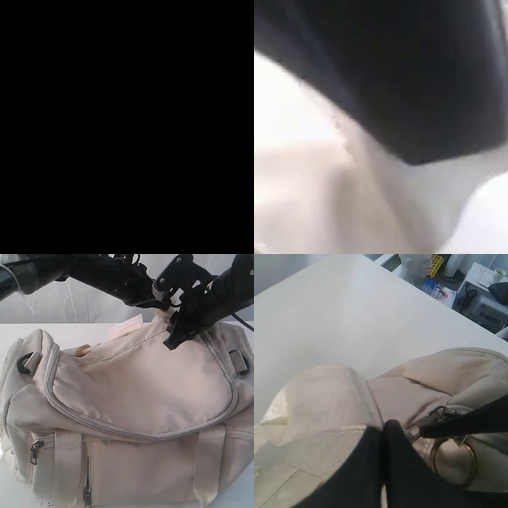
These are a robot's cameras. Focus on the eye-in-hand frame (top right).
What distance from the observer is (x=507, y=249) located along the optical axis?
0.376 meters

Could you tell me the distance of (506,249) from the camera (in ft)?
1.232

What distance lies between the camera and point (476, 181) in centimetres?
37.9

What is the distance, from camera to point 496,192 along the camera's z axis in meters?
0.388
